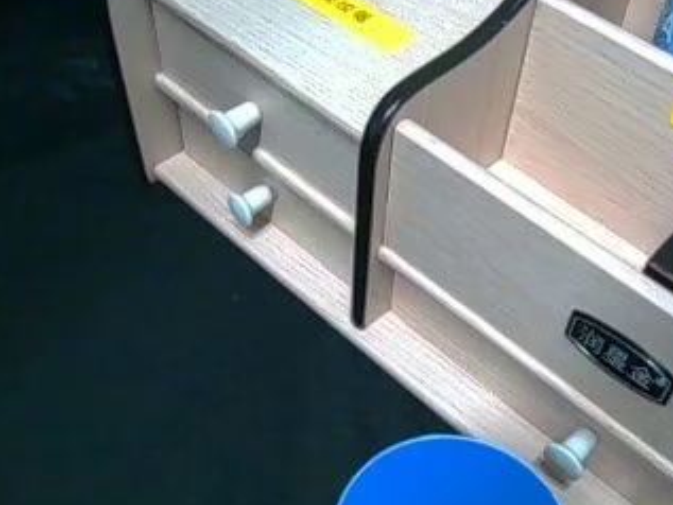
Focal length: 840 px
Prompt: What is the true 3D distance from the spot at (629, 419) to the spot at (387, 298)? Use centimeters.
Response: About 9.2 cm, straight-line.

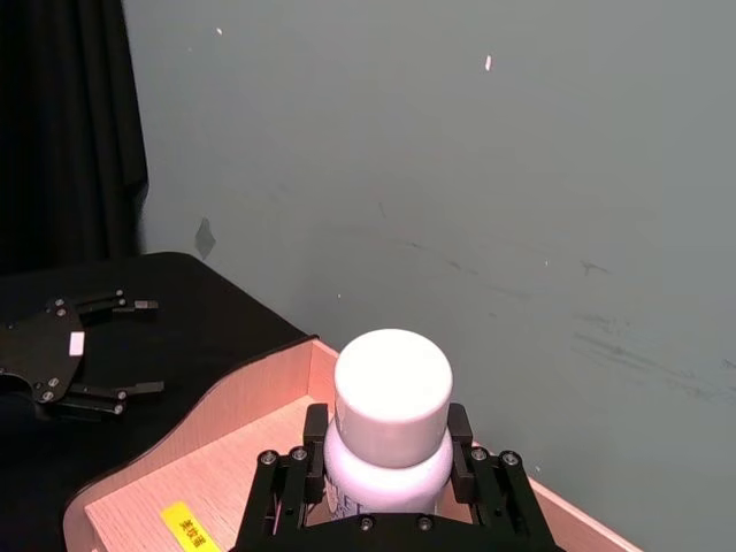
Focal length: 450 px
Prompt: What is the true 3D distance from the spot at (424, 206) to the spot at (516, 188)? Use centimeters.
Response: About 10.0 cm, straight-line.

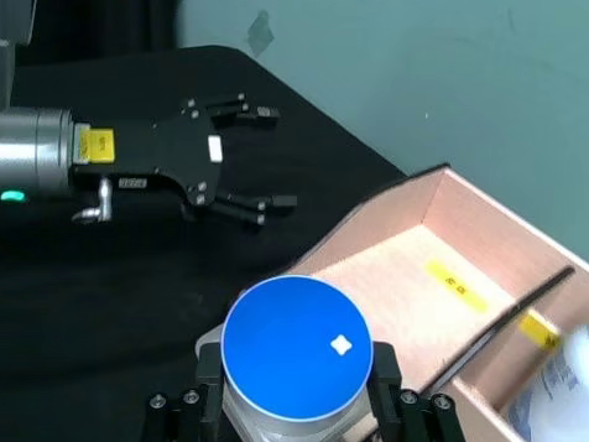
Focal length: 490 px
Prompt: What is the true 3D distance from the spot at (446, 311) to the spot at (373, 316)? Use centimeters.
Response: About 5.3 cm, straight-line.

